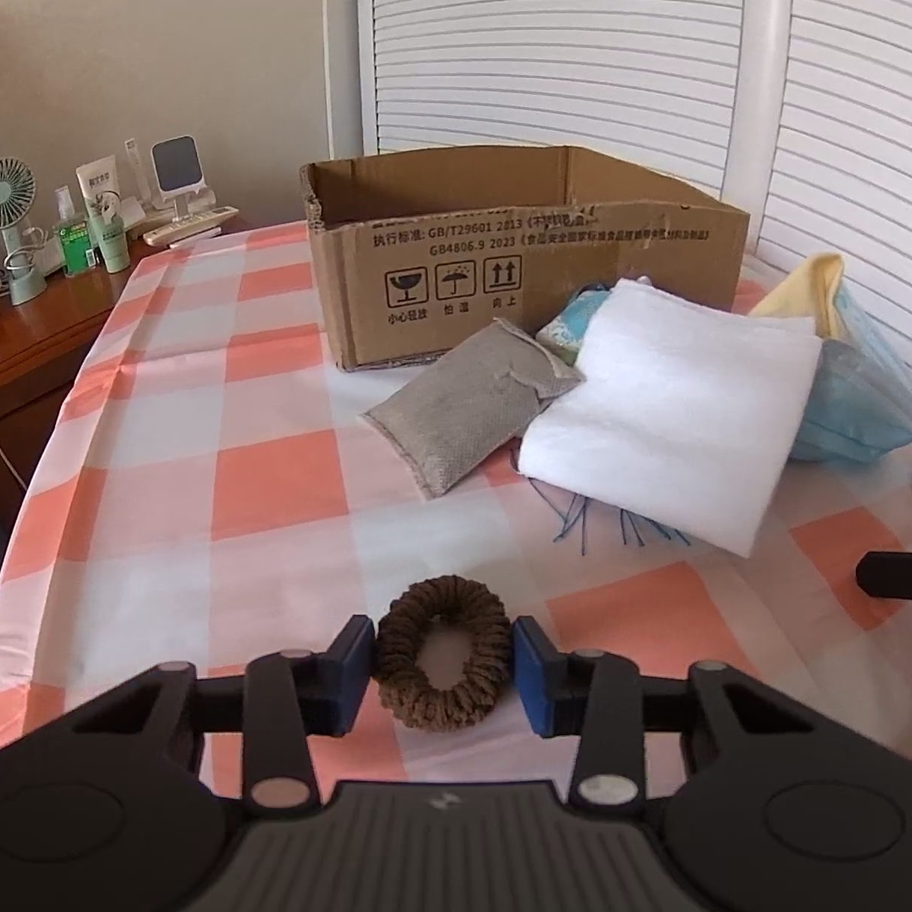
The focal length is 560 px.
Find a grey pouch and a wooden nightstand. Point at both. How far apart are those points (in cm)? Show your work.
Grey pouch: at (481, 393), depth ≈ 22.6 cm
Wooden nightstand: at (20, 360), depth ≈ 46.0 cm
Difference across the image ≈ 48.3 cm
Depth difference = 46.0 − 22.6 = 23.4 cm
Straight-line distance = √(difference across the image² + depth difference²) = √(48.3² + 23.4²) = 53.7 cm
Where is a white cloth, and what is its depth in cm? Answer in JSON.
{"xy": [676, 428], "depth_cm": 19.1}
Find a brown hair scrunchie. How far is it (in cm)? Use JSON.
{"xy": [448, 600], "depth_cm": 15.6}
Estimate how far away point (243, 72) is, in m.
0.739
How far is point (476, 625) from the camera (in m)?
0.152
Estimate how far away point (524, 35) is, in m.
0.569
